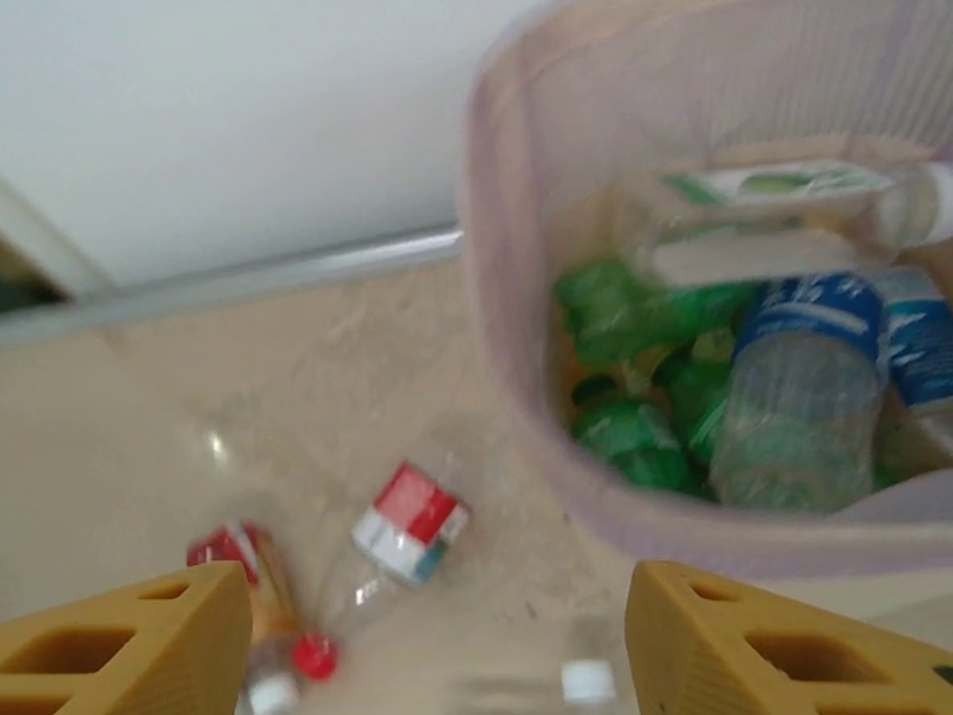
Approach-axis distance from fingertips to the green bottle at (625, 430), please. Answer: Measured along the approach axis, the fingertips are short of the green bottle at (625, 430) by 0.244 meters.
The green bottle at (625, 430) — left of the gripper or not? Yes or no? Answer: No
Relative to the hand, does the blue label at (841, 308) fall on the left or right? Answer: From the hand's current position, the blue label at (841, 308) is to the right.
How far forward of the tool tip is the blue label at (841, 308), along the tool axis? Answer: The axial distance from the jaws to the blue label at (841, 308) is 0.204 meters.
